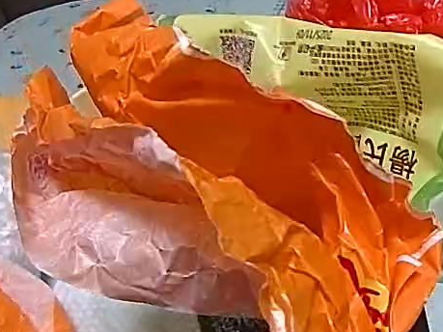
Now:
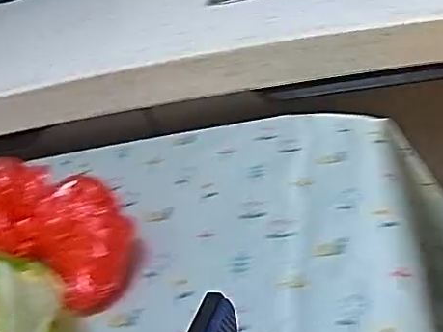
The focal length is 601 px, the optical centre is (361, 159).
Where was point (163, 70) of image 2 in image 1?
out of view
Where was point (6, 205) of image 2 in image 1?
out of view
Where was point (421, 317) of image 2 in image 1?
out of view
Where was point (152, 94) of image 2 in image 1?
out of view
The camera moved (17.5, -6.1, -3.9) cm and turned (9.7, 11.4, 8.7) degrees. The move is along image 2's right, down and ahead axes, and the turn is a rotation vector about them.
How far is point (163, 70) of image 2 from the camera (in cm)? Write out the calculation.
Same point in image 1: out of view, so can't triangulate
Depth ≈ 48.0 cm
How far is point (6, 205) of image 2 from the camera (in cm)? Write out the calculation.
Same point in image 1: out of view, so can't triangulate
Depth ≈ 34.9 cm
